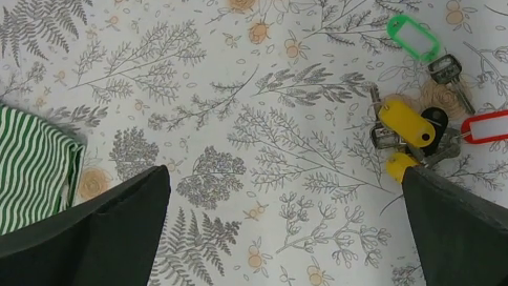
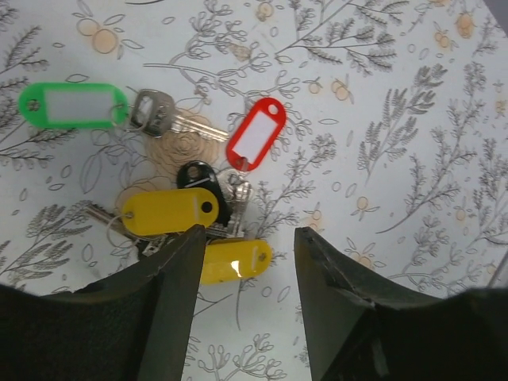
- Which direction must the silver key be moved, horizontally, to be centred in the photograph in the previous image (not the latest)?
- left
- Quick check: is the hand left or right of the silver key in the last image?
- right
